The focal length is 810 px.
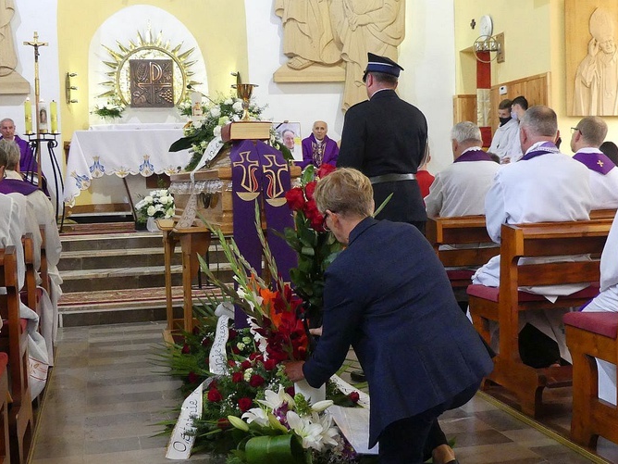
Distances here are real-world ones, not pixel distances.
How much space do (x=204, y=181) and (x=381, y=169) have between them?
4.00ft

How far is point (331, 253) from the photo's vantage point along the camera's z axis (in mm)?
3453

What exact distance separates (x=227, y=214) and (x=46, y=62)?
704 centimetres

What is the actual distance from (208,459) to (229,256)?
3.07ft

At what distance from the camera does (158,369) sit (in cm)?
543

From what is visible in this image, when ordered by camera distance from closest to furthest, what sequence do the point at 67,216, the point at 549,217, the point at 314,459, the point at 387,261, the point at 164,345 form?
the point at 387,261 < the point at 314,459 < the point at 549,217 < the point at 164,345 < the point at 67,216

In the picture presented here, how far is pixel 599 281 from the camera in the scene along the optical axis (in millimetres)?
4603

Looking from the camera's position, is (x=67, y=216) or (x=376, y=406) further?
(x=67, y=216)

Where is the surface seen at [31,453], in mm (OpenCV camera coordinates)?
(-1336, 1066, 3908)

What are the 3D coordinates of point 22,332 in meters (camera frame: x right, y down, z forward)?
(-1.46, 0.51, 4.13)

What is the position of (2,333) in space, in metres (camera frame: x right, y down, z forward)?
(-1.49, 0.49, 3.93)

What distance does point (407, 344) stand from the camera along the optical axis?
278 centimetres

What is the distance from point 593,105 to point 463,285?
6.23m

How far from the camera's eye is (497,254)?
5.66 metres

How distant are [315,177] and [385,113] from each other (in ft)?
2.85

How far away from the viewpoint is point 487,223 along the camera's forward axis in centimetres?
480

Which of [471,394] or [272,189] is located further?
[272,189]

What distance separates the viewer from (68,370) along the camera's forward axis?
5510mm

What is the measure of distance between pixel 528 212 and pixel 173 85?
28.3ft

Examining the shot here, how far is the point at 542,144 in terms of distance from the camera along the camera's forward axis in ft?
15.6

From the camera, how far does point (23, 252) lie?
462cm

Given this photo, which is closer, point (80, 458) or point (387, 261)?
point (387, 261)

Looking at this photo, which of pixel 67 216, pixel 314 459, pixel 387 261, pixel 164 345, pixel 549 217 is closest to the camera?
pixel 387 261
